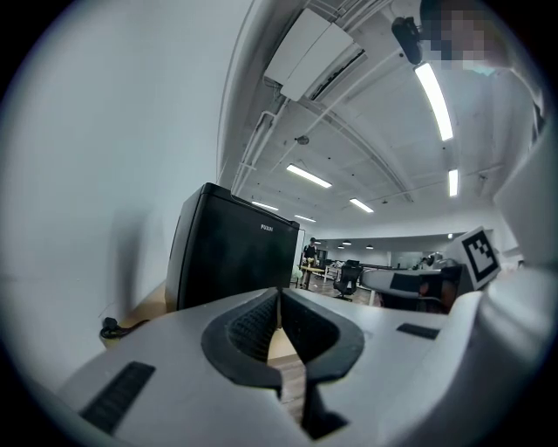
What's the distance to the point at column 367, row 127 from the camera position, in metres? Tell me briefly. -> Somewhere near 1.9 m.
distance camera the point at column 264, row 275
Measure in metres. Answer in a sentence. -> I'd say 0.4 m.
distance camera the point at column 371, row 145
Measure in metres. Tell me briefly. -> Roughly 2.3 m.
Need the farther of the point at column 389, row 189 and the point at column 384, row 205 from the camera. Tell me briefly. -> The point at column 384, row 205.
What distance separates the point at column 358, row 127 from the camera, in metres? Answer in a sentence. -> It's 2.0 m away.
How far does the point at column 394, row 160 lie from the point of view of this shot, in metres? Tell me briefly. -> Maybe 2.5 m.
